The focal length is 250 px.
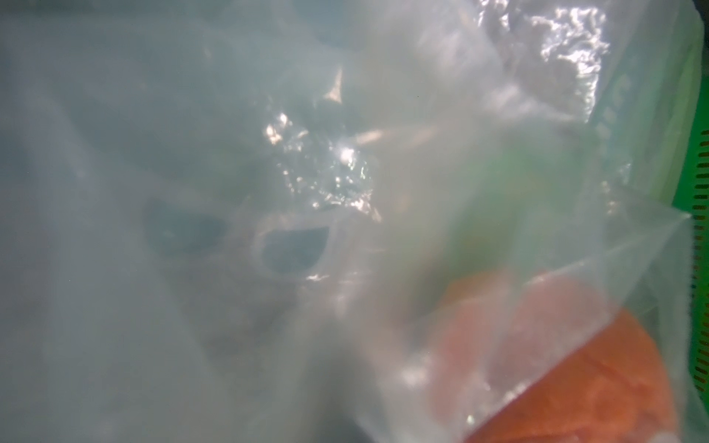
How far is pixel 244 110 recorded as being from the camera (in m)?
0.063

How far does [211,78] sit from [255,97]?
0.011 metres

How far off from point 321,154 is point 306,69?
20 millimetres

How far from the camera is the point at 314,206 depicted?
7.2cm

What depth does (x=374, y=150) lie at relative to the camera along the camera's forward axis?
7.3cm

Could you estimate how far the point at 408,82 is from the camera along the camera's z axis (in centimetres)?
7.3

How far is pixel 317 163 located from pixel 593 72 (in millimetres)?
150

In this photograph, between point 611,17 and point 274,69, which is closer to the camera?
point 274,69

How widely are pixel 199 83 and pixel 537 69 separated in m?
0.130

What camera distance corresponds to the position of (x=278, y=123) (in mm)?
66

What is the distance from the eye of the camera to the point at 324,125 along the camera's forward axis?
0.069 m

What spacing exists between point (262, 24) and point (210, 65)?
16mm

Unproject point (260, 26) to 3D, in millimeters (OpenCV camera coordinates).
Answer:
(-22, -46, 62)

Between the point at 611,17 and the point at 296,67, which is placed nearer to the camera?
the point at 296,67

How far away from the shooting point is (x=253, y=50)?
2.46 inches

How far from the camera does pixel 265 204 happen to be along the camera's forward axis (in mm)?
70

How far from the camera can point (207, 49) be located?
0.060 m

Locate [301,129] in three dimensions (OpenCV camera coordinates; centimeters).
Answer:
(-1.4, -2.4, 6.7)

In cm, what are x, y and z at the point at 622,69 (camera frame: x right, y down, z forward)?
(15.0, -8.0, 13.6)
